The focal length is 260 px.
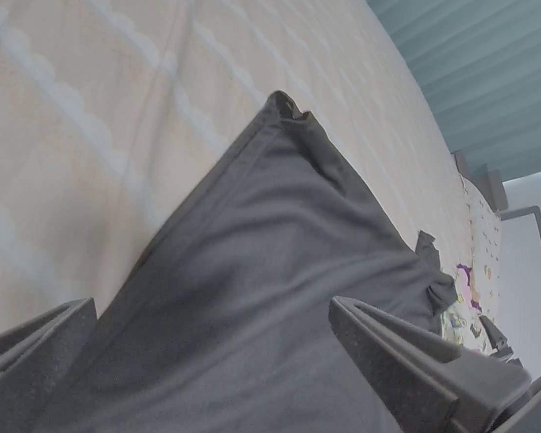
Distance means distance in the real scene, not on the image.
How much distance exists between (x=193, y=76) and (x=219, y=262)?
0.145 meters

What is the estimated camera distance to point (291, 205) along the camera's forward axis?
0.223 meters

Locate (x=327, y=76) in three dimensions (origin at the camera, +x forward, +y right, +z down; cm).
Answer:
(34.0, 9.0, -19.6)

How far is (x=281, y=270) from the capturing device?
0.676 ft

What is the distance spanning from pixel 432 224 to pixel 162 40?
2.263 feet

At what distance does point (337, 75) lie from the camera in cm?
36.8

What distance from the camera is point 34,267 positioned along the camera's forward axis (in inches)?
3.64

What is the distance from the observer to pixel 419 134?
724 millimetres

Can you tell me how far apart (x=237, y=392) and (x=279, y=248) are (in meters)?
0.110

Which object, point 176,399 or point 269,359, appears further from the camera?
point 269,359

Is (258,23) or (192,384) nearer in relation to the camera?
(192,384)

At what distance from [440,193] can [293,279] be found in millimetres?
782

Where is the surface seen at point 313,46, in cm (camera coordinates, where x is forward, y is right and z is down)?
(33.6, 7.5, -24.8)

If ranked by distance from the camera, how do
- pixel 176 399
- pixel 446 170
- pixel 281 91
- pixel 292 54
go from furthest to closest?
pixel 446 170 → pixel 292 54 → pixel 281 91 → pixel 176 399

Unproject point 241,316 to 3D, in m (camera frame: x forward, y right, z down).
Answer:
(0.168, -0.017, 0.067)

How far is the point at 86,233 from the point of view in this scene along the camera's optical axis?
4.50 inches

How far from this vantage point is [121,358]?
112mm

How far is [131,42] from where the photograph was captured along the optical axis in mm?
141

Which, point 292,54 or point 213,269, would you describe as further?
point 292,54

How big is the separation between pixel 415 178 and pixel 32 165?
2.160 feet

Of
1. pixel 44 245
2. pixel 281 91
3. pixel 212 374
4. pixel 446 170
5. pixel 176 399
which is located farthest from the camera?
pixel 446 170

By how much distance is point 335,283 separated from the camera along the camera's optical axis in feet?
0.820

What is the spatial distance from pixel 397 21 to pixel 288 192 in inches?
59.31
